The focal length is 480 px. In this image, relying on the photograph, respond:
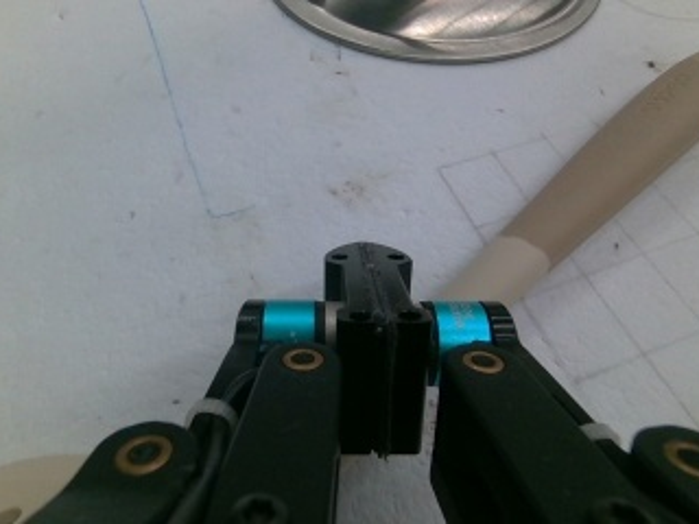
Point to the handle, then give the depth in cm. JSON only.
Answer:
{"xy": [621, 153], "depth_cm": 13.7}

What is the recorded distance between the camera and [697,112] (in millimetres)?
141

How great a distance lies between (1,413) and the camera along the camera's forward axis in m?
0.10

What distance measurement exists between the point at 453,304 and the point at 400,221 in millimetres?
62

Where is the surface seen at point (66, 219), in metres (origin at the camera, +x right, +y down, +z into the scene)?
(-0.083, -0.012, 0.133)

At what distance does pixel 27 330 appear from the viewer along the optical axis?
0.377ft

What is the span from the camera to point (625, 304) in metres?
0.13

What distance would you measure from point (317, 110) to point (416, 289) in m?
0.08

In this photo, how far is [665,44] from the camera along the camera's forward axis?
0.19 m

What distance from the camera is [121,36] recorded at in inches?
7.06

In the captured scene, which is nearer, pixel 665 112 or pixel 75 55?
pixel 665 112

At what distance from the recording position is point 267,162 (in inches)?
5.82

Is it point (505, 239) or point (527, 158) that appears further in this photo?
point (527, 158)

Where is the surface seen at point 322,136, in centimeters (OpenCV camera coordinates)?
(-0.9, -4.1, 15.5)

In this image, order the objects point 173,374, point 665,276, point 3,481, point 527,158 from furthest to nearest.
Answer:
point 527,158 → point 665,276 → point 173,374 → point 3,481

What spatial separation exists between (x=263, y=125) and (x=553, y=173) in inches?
3.69

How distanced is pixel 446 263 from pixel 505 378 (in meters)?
0.07

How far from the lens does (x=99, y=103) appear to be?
6.25 inches
